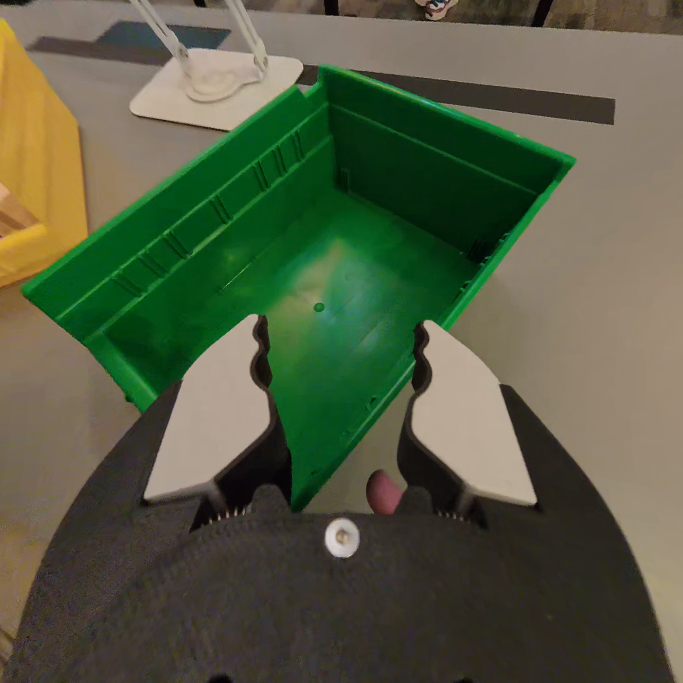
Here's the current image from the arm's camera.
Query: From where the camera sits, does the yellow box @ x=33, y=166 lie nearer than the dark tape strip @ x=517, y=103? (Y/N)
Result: Y.
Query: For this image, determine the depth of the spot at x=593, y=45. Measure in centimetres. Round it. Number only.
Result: 38
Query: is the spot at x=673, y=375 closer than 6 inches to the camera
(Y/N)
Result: N.
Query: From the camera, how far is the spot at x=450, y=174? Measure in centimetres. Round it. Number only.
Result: 23
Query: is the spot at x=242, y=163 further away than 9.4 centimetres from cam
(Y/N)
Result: Y.
